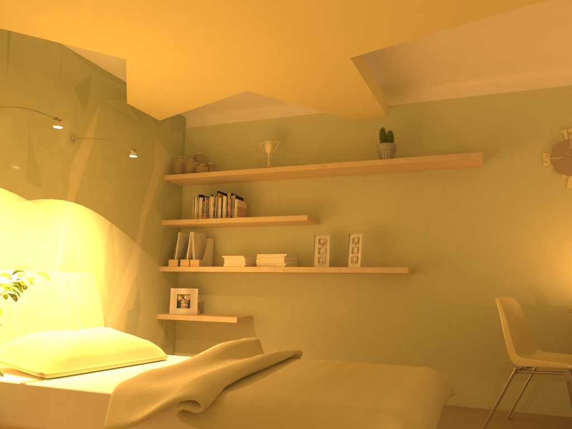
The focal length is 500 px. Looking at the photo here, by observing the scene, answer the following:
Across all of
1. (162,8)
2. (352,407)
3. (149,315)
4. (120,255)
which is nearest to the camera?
(352,407)

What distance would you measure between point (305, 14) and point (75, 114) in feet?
6.04

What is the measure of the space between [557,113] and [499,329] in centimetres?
161

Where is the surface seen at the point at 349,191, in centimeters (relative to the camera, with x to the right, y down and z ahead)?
(52, -19, 405)

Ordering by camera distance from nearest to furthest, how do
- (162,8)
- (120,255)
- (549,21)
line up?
(162,8)
(549,21)
(120,255)

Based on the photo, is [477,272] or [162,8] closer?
[162,8]

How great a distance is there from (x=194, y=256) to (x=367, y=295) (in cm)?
148

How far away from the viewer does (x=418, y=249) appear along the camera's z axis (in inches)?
149

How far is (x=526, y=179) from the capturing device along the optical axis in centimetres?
359

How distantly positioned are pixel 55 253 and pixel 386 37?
7.93 ft

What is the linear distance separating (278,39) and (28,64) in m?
1.59

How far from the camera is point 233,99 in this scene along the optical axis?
4227mm

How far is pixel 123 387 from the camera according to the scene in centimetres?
199

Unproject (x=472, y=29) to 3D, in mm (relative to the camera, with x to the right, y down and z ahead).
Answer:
(1140, -1130, 3022)

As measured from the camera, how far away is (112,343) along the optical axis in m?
2.67

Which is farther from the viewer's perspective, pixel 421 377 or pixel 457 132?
pixel 457 132

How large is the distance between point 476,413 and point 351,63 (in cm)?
245

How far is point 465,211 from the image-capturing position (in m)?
3.71

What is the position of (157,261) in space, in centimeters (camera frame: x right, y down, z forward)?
(-109, 40, 423)

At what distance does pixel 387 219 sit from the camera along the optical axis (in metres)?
3.91

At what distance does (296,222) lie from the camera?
3.98 m

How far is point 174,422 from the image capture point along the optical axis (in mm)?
1902

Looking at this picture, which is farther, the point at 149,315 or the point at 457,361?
the point at 149,315
